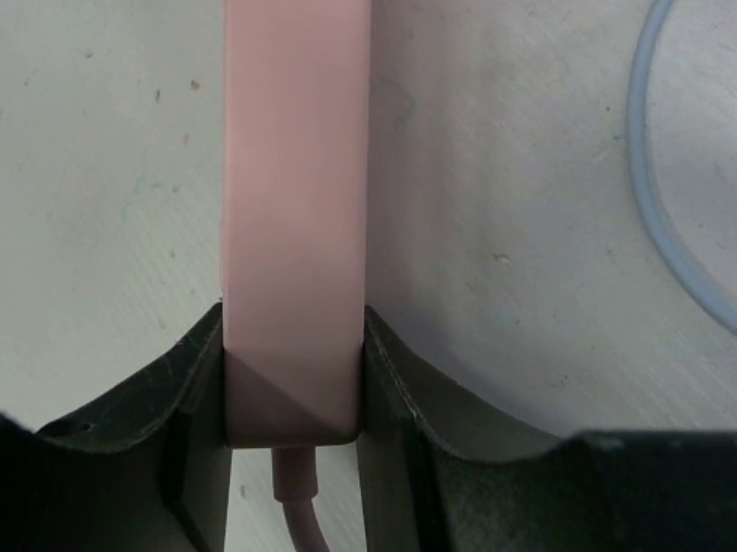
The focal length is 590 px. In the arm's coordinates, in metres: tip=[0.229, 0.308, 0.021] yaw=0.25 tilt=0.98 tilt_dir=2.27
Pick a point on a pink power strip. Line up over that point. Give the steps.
Pink power strip: pixel (297, 176)
Where the gripper would land: (318, 312)
Error right in the image ≈ 0.022 m (as if seen from straight overhead; perspective puts the point's pixel left of the landing spot)
Error up in the image ≈ 0.032 m
Image right, in the arm's axes = (cos(yaw), sin(yaw)) = (cos(0.25), sin(0.25)) = (0.969, 0.247)
Image up, in the arm's axes = (-sin(yaw), cos(yaw)) = (-0.247, 0.969)
Move = error right · image right + error up · image up = 0.022 · (0.969, 0.247) + 0.032 · (-0.247, 0.969) = (0.013, 0.036) m
Goal = tip + move = (0.229, 0.308) + (0.013, 0.036) = (0.242, 0.344) m
Length of the move = √(0.013² + 0.036²) = 0.038 m
Lined up before the move (within 0.02 m)? 0.038 ≥ 0.02, so no
